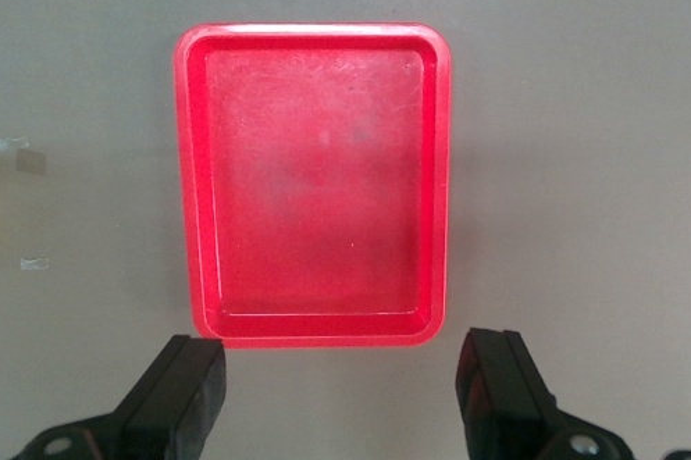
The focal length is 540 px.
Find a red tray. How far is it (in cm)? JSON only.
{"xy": [313, 125], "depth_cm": 55.0}
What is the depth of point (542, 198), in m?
0.573
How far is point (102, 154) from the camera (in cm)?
55.2
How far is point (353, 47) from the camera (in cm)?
53.3
